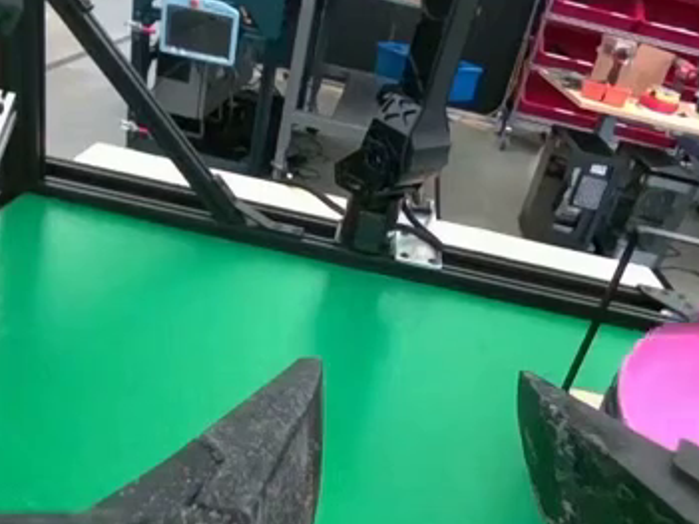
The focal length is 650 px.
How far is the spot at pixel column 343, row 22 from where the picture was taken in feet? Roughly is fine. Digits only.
11

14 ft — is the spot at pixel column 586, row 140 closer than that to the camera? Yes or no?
Yes

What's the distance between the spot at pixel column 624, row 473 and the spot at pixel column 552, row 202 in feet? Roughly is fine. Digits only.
9

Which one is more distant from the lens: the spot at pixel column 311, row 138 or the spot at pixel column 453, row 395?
spot at pixel column 311, row 138

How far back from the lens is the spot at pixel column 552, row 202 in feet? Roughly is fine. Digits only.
9

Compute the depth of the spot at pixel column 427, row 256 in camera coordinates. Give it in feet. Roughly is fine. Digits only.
2

